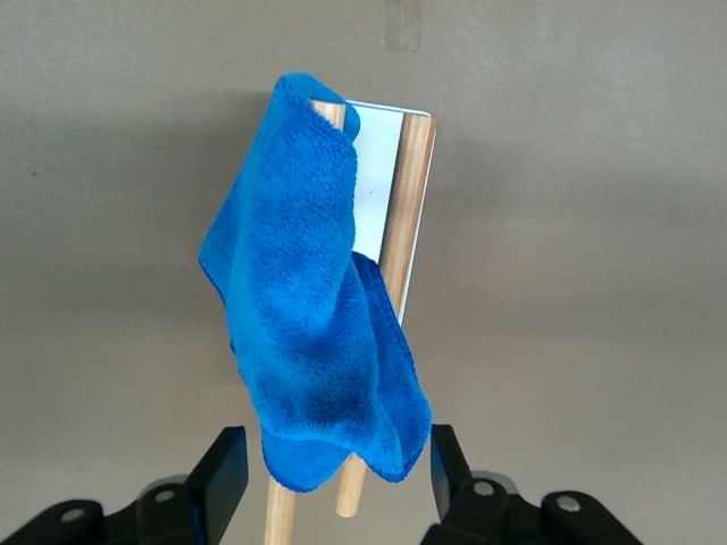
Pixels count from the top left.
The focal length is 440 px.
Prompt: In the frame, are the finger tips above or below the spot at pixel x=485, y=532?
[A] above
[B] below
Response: A

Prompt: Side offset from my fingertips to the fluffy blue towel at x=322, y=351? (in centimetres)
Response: left by 0.8 cm

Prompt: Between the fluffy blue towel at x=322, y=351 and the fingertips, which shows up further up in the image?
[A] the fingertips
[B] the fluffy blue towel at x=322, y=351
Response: B

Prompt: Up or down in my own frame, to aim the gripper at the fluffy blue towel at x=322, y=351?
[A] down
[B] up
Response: B

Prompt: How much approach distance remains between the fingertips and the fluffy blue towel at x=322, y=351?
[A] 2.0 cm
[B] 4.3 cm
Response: A

